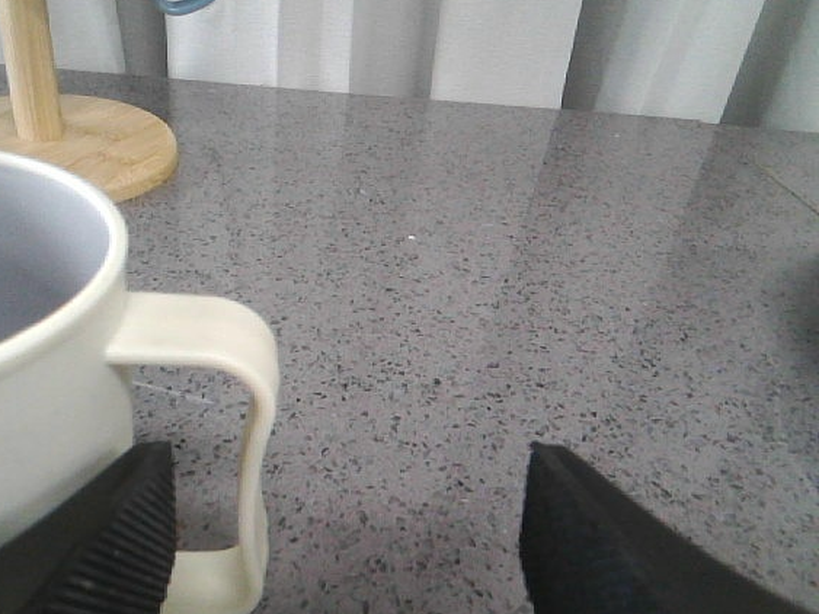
> Turned a quarter turn clockwise, would the cup at (38, 412) sit above the cream handle at (184, 331) in the picture?
yes
> Suppose the cream handle at (184, 331) got nudged directly away from the cup at (38, 412). Would it move to the right or left in the image?
right
